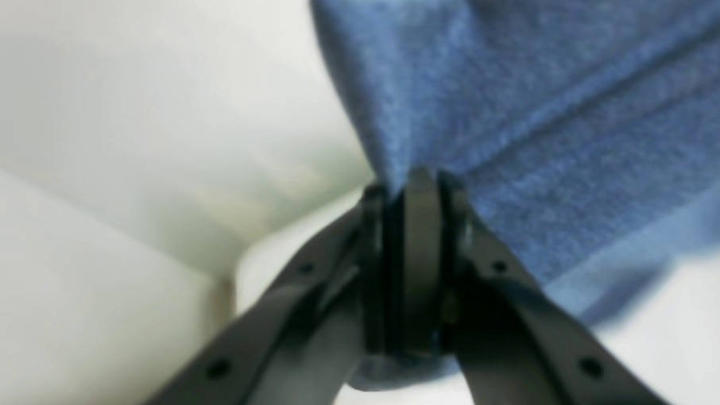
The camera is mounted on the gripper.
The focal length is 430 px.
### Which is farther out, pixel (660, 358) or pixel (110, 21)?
Pixel (110, 21)

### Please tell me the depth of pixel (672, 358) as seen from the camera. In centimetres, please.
Roughly 34.3 cm

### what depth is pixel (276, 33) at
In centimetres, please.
Roughly 54.3 cm

